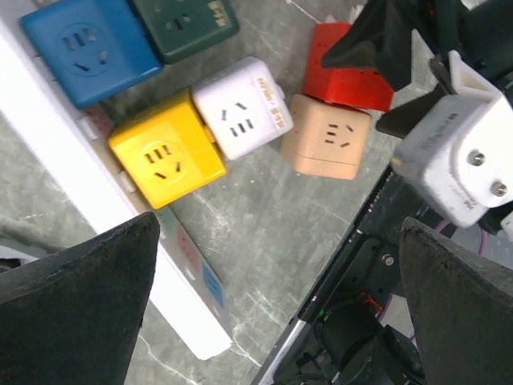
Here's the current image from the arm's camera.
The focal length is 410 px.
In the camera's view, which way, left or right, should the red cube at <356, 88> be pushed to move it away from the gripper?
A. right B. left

A

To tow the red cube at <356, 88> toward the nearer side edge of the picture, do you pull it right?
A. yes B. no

A

